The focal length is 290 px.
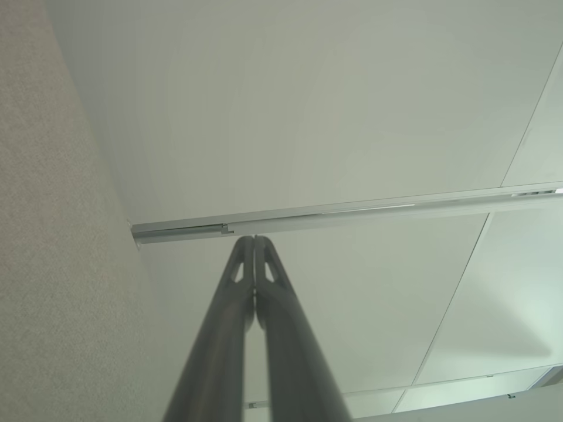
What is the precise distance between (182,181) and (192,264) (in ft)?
0.872

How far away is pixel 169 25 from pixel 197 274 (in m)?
0.617

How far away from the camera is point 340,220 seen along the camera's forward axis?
2.606 feet

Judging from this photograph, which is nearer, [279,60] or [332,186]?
[279,60]

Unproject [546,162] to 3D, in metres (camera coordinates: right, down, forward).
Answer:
(0.684, -0.125, 0.779)

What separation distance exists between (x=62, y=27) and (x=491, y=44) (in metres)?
0.810

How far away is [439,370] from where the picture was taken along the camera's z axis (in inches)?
50.64

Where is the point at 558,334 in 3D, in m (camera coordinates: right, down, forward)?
(1.195, 0.536, 1.259)

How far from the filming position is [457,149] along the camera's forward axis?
0.734 m

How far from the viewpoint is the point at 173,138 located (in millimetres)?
609

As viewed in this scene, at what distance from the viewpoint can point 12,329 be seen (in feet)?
0.548

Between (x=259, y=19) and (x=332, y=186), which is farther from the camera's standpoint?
(x=332, y=186)

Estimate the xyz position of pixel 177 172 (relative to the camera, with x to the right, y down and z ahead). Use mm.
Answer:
(-241, -89, 651)

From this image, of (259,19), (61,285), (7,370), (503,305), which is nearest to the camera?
(7,370)

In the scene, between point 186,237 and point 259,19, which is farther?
point 186,237

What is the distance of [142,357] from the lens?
0.368 meters

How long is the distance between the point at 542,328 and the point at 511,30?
122.0cm

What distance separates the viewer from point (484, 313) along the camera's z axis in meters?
1.096

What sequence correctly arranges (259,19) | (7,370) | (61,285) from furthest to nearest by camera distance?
(259,19)
(61,285)
(7,370)

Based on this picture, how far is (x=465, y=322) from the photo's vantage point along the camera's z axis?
1.110 meters

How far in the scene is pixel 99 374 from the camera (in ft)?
0.848

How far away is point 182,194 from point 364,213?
47.8 centimetres

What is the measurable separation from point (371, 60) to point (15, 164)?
0.607 meters
